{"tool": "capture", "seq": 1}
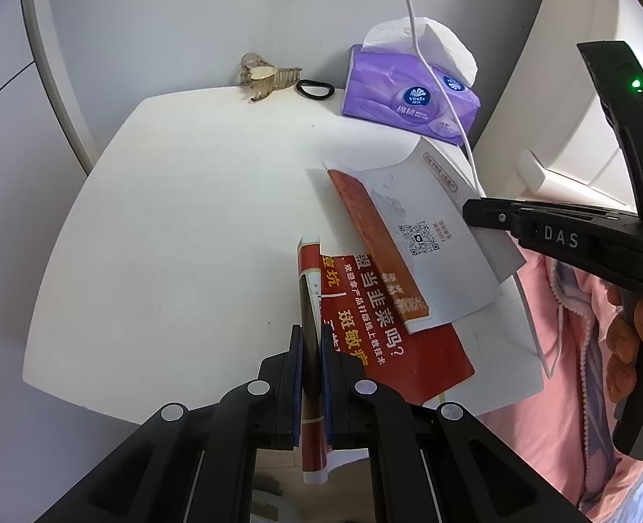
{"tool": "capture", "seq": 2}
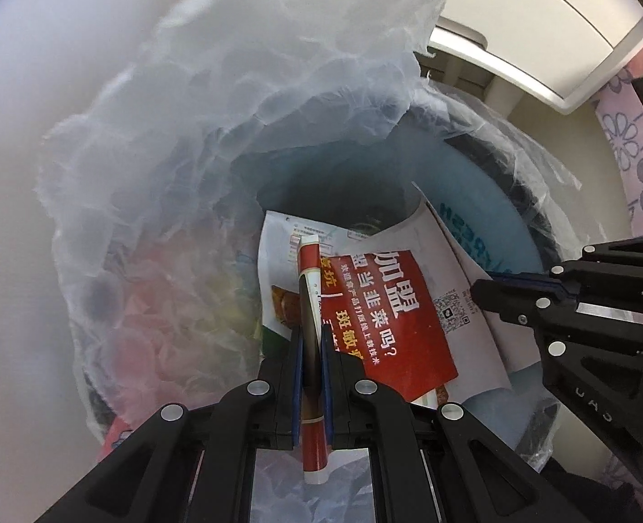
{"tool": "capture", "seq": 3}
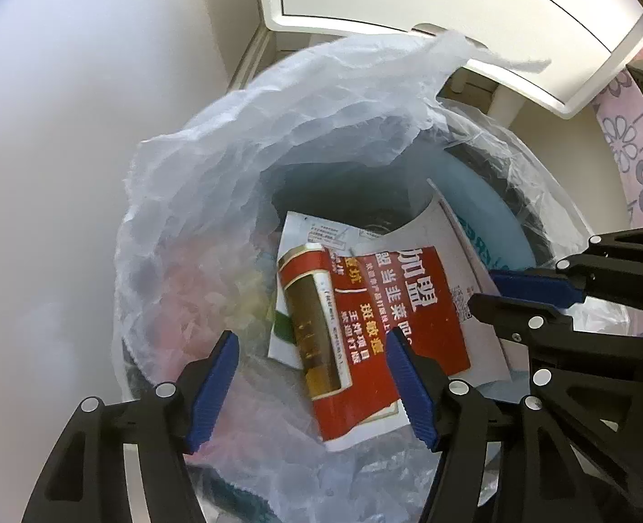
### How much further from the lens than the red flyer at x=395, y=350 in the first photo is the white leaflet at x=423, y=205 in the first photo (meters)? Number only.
0.042

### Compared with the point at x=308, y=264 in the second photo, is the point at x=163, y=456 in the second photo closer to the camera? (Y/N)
Y.

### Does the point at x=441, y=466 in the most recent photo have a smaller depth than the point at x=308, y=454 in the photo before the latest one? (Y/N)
Y.

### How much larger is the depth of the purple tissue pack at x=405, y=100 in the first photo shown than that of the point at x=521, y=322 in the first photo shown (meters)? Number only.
0.061

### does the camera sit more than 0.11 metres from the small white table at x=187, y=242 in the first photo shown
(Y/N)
Y.

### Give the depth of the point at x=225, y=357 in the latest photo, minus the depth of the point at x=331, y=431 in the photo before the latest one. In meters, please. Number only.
0.027

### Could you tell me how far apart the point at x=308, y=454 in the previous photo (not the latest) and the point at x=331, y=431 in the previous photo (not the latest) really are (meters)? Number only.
0.042

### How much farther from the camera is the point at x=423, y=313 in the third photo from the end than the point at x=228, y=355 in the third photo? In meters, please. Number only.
0.055

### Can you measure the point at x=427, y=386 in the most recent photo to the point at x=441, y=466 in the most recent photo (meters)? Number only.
0.028

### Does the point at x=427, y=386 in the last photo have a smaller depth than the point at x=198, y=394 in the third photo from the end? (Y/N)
Y.

